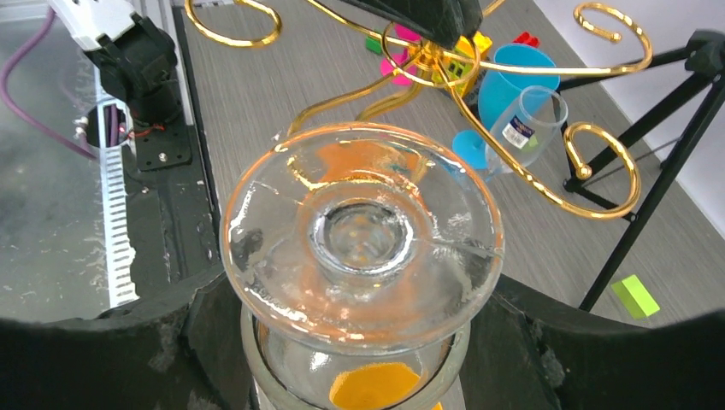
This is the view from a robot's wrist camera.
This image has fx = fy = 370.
Q1. Quick one: how much further out is the surface at (592,101) than the surface at (316,298)? Report lengths in centimetres.
A1. 59.5

Q2. Which is nearer to us in this shot, the surface at (521,316) or the surface at (275,62)?
A2. surface at (521,316)

Q3. Find which of the surface at (261,38) and the surface at (109,98) lies farther from the camera.
A3. surface at (261,38)

Q4. Would the surface at (668,133) be more than 32 cm from the camera in this shot?
A4. yes

